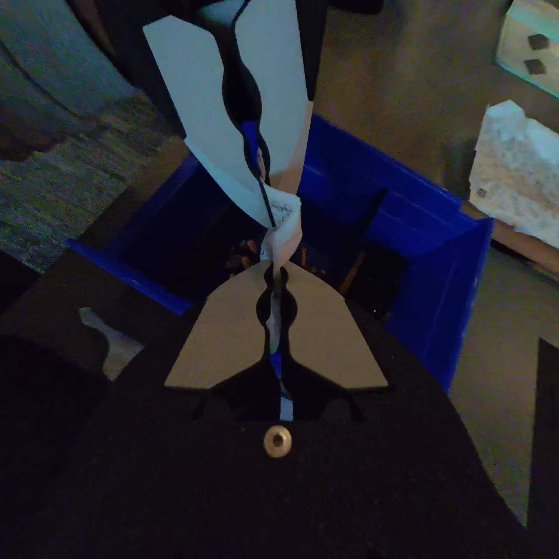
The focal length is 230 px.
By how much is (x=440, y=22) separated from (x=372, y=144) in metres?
0.399

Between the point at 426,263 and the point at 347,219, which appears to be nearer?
the point at 426,263

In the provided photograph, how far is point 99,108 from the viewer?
189 mm

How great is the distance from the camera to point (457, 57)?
1.425 feet

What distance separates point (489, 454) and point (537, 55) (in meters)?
0.750

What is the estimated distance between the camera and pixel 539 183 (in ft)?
1.147

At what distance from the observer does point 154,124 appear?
1130 mm

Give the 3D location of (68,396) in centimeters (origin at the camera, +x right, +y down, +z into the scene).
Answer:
(-17.9, 9.9, 19.9)

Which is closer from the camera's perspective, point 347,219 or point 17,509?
point 17,509

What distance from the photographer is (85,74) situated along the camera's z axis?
16.2 cm

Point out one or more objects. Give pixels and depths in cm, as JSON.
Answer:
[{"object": "blue bin", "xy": [439, 242], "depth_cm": 26.0}]

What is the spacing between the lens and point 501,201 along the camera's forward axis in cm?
30.9

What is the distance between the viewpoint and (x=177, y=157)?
30.6 cm

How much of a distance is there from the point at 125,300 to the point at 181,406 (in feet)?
0.752

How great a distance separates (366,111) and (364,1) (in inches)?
9.82

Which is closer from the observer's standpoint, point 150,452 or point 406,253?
point 150,452

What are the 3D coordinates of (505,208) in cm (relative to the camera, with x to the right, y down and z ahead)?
(29.7, -9.4, 30.8)

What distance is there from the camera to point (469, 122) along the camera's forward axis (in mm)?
379
